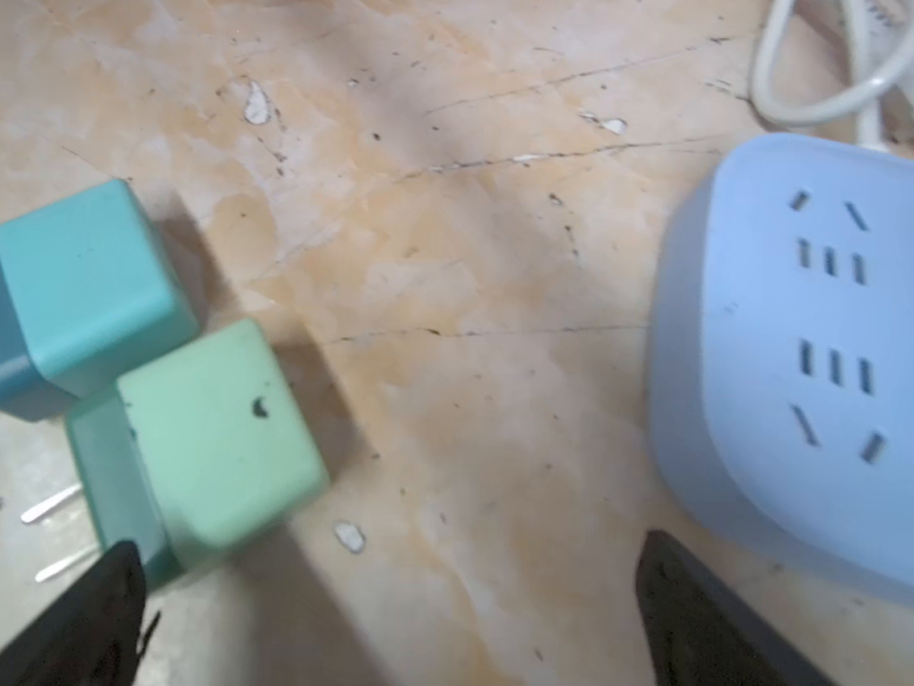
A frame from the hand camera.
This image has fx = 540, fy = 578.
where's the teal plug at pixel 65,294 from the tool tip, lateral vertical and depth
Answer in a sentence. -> Head 0.073 metres left, 0.028 metres up and 0.045 metres forward.
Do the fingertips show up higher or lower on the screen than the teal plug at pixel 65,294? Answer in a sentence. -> In the image, the fingertips appear lower than the teal plug at pixel 65,294.
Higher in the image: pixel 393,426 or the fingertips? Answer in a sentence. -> In the image, pixel 393,426 appears higher than the fingertips.
